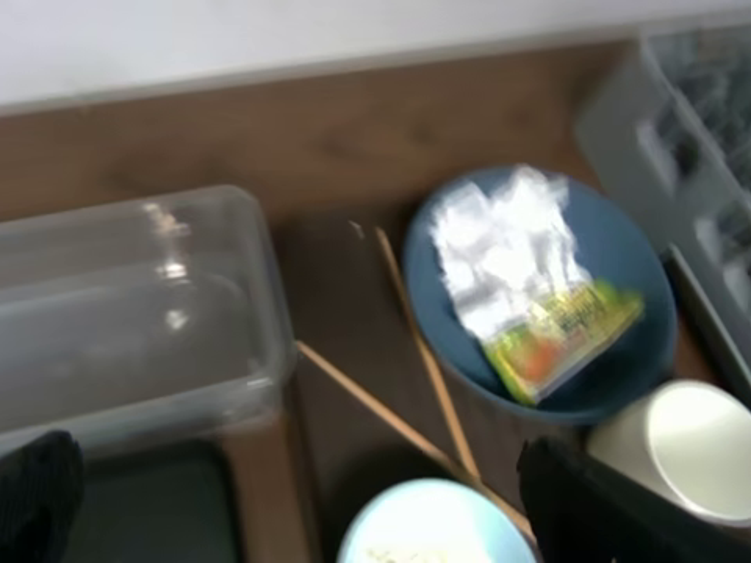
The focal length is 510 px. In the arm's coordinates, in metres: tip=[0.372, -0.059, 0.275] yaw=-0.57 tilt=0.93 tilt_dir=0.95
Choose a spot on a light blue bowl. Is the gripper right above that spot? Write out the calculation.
Light blue bowl: at (427, 516)
Spot straight below the gripper: (272, 516)
Error right in the image ≈ 0.100 m
Error up in the image ≈ 0.000 m
Image right, in the arm's axes = (cos(yaw), sin(yaw)) = (cos(-0.57), sin(-0.57)) = (0.842, -0.540)
Image up, in the arm's axes = (-sin(yaw), cos(yaw)) = (0.540, 0.842)
Move = error right × image right + error up × image up = 0.100 × (0.842, -0.540) + 0.000 × (0.540, 0.842) = (0.084, -0.054) m
Goal = tip + move = (0.372, -0.059) + (0.084, -0.054) = (0.456, -0.113) m
Distance to move = √(0.084² + (-0.054)²) = 0.100 m
Lined up (within 0.02 m)? 0.100 ≥ 0.02, so no
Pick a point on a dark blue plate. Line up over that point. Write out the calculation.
Dark blue plate: at (615, 255)
Spot straight below the gripper: (272, 516)
Error right in the image ≈ 0.270 m
Error up in the image ≈ 0.192 m
Image right, in the arm's axes = (cos(yaw), sin(yaw)) = (cos(-0.57), sin(-0.57)) = (0.842, -0.540)
Image up, in the arm's axes = (-sin(yaw), cos(yaw)) = (0.540, 0.842)
Move = error right × image right + error up × image up = 0.270 × (0.842, -0.540) + 0.192 × (0.540, 0.842) = (0.331, 0.016) m
Goal = tip + move = (0.372, -0.059) + (0.331, 0.016) = (0.703, -0.043) m
Distance to move = √(0.331² + 0.016²) = 0.331 m
Lined up before moving (within 0.02 m)? 0.331 ≥ 0.02, so no
